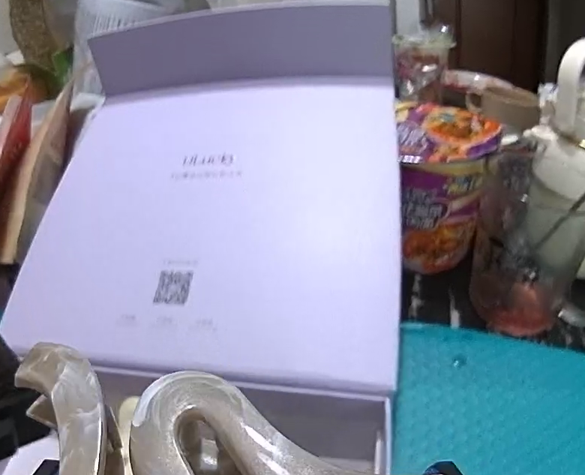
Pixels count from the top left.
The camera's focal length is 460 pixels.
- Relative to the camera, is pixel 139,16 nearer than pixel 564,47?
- yes
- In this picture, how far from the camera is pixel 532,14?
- approx. 115.2 inches
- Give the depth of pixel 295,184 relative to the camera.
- approx. 10.0 inches
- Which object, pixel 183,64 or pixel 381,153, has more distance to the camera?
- pixel 183,64
